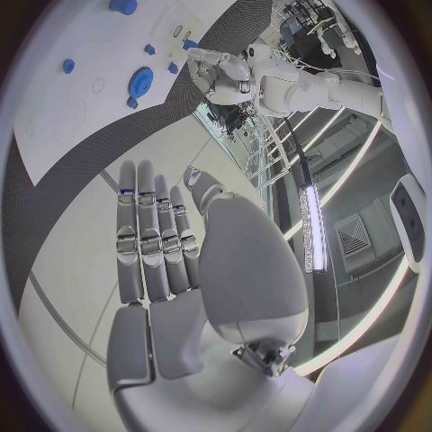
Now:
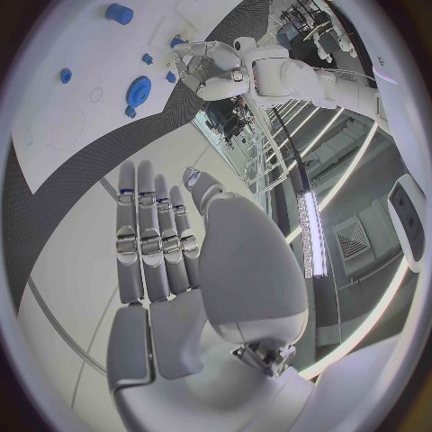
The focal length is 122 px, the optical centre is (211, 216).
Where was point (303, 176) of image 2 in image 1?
[305, 171]
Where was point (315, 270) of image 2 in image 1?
[315, 265]
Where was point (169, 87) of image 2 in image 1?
[171, 78]
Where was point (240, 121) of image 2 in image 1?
[242, 113]
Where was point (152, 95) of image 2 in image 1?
[154, 86]
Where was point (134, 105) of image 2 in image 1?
[136, 96]
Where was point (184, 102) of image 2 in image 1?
[185, 93]
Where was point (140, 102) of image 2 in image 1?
[142, 92]
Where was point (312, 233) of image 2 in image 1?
[313, 228]
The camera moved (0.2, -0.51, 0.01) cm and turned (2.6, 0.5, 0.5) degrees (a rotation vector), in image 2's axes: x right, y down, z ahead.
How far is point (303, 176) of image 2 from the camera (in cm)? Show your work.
Match in image 1: (305, 171)
Lens distortion: too large to triangulate
Estimated depth: about 58.5 cm
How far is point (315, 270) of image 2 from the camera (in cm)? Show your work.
Match in image 1: (315, 265)
Lens distortion: too large to triangulate
Estimated depth: about 42.2 cm
